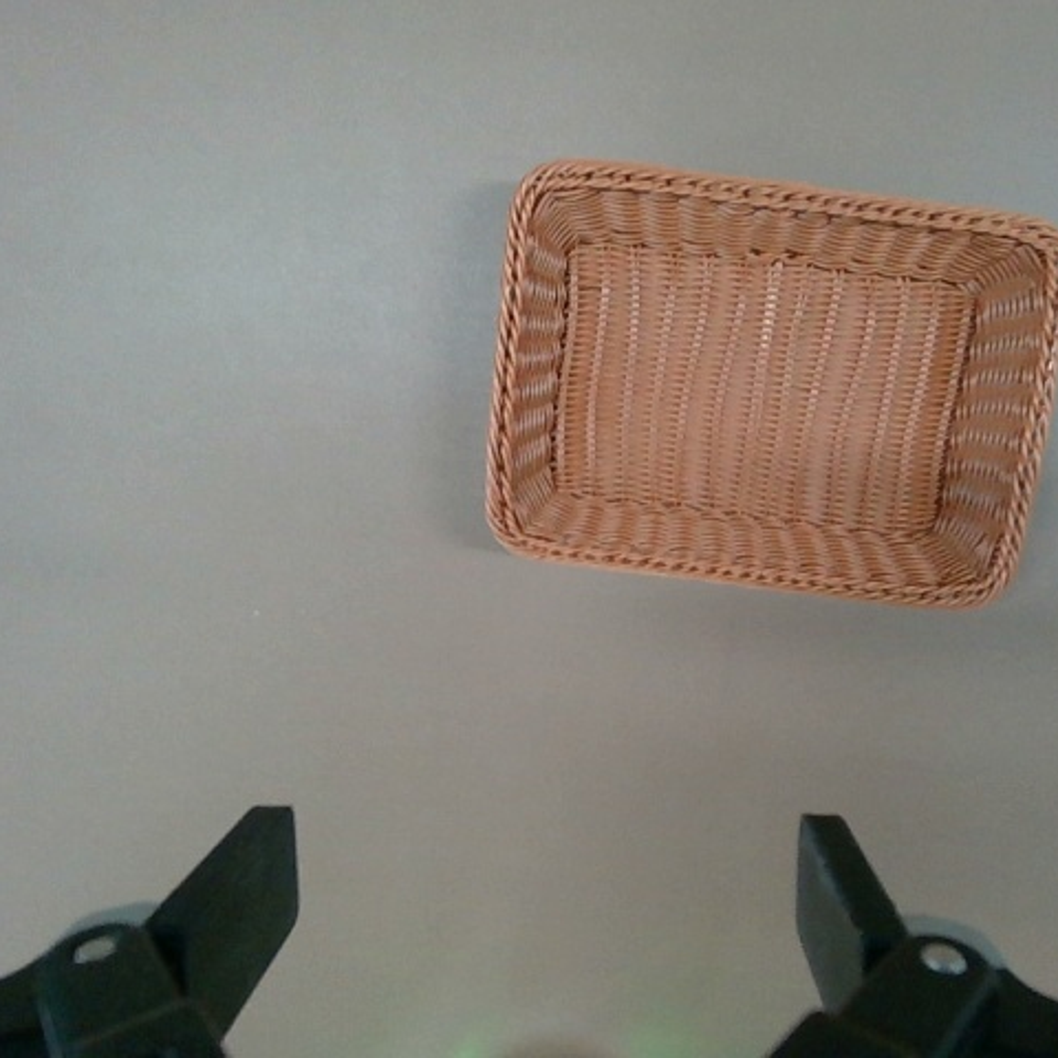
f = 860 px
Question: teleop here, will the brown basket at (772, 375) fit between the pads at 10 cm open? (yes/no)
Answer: no

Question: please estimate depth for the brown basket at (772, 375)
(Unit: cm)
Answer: I'd estimate 59.0 cm.

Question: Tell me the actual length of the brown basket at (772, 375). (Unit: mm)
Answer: My estimate is 348 mm.

